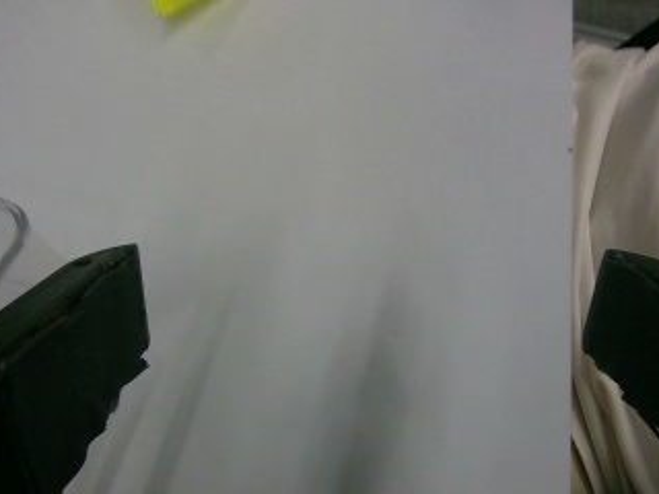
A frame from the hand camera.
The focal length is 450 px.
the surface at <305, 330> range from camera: 7 in
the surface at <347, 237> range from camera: 8 in
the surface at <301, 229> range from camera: 8 in
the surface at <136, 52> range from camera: 10 in
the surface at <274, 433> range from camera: 7 in
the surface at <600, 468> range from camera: 8 in
